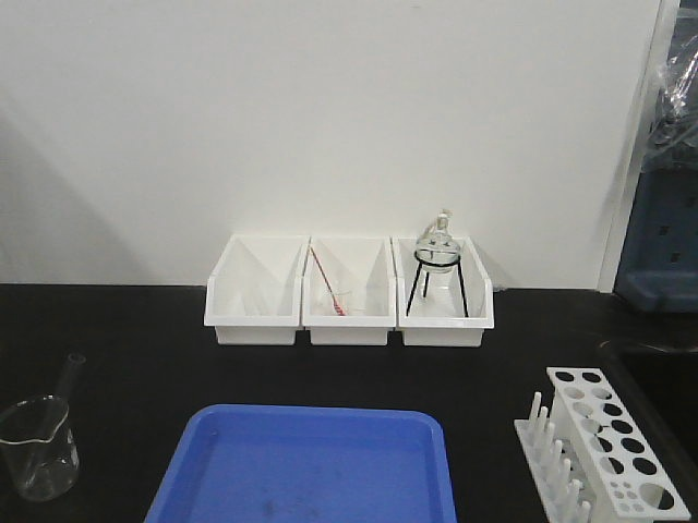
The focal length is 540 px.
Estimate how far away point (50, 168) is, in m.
1.010
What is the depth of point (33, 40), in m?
0.912
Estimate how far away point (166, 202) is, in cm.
103.3
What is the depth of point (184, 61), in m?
0.933
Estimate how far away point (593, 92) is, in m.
0.942
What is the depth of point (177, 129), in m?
0.980
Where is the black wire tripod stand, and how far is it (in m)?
(466, 308), 0.994 m
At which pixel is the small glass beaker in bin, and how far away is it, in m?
(340, 295), 1.043 m
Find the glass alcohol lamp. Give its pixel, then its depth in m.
(438, 255), 0.940 m
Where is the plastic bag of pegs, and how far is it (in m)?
(672, 137), 0.875 m
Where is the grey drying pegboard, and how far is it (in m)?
(659, 269), 1.038 m
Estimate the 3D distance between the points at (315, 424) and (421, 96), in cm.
58.3
